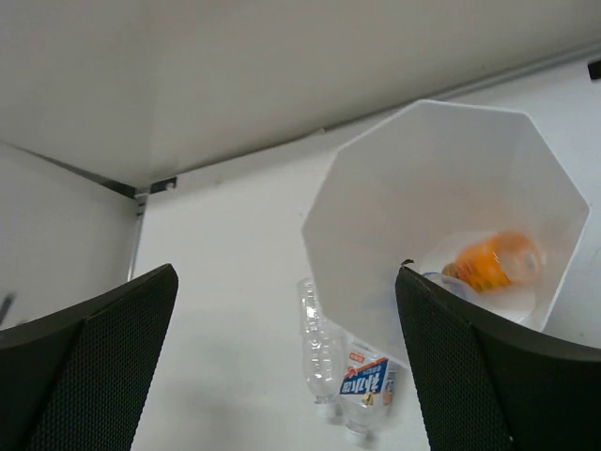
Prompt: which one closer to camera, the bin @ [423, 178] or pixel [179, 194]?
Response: The bin @ [423, 178]

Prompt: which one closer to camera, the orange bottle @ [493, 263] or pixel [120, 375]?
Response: Pixel [120, 375]

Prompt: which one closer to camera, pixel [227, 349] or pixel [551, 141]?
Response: Pixel [551, 141]

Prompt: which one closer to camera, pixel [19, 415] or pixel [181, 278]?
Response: Pixel [19, 415]

